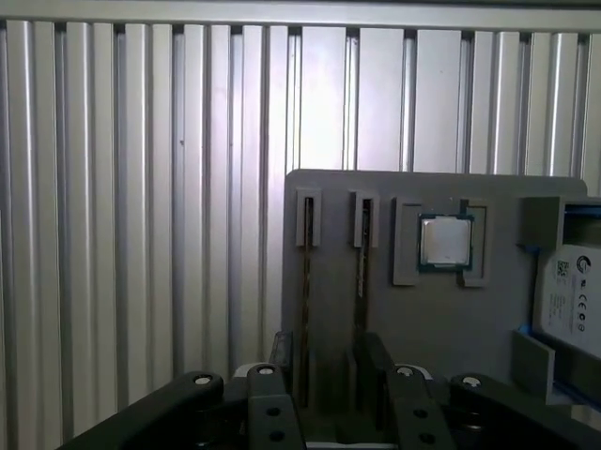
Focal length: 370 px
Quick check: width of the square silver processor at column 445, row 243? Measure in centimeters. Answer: I'd estimate 3 cm.
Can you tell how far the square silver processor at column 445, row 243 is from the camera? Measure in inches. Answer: About 9 in from the camera.
